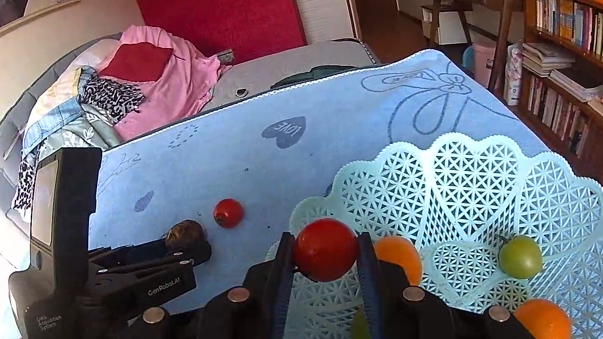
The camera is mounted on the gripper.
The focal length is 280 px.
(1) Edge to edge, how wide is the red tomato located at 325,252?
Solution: Looks like 2.6 centimetres.
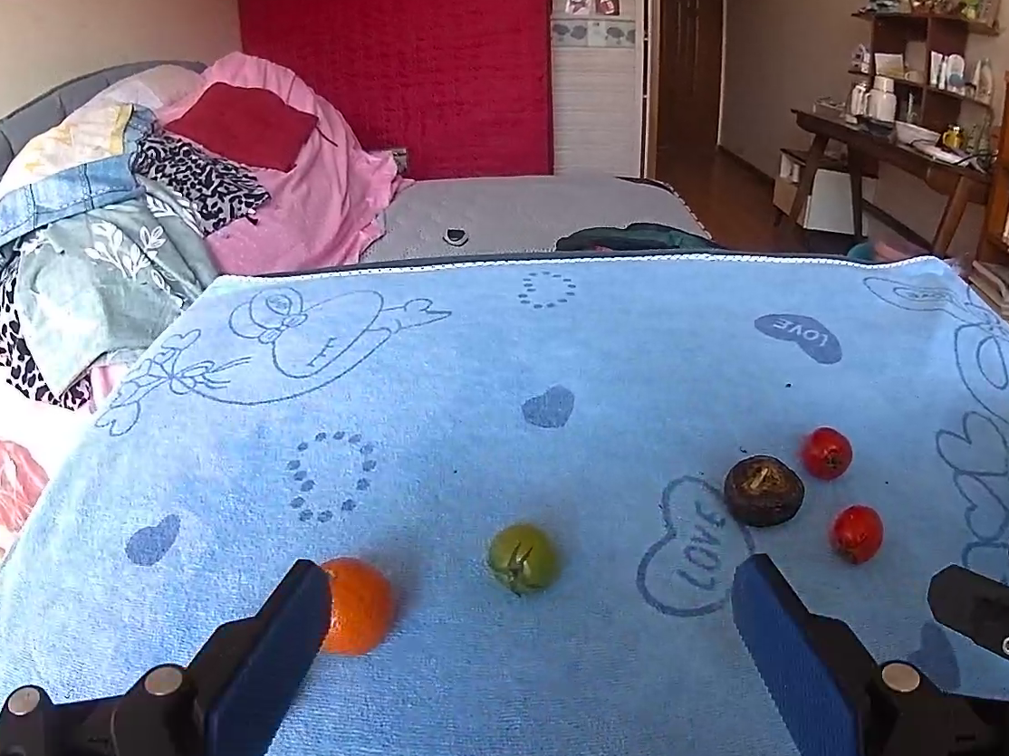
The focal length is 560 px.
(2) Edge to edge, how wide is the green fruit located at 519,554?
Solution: Looks like 2.6 centimetres.
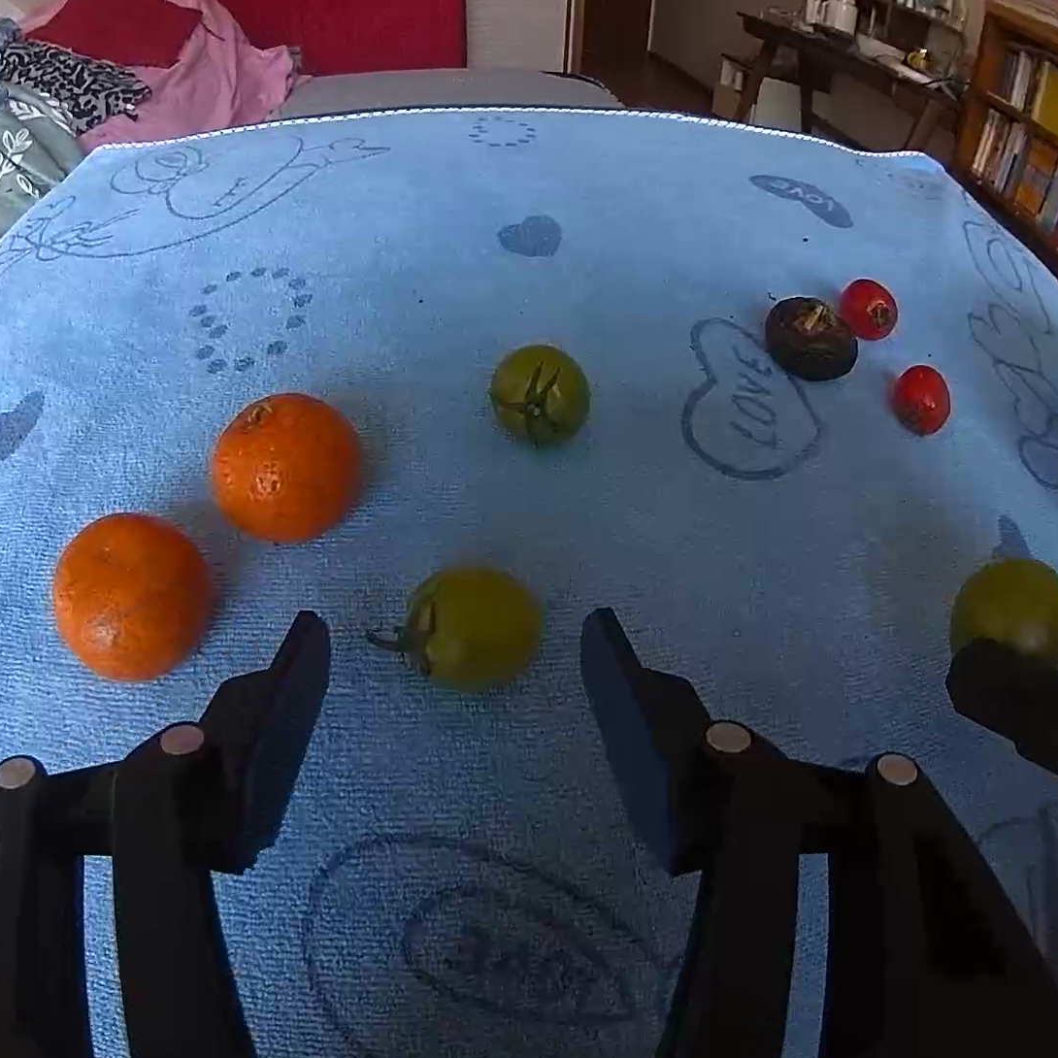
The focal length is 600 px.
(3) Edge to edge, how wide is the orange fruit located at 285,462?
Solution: Looks like 3.7 centimetres.
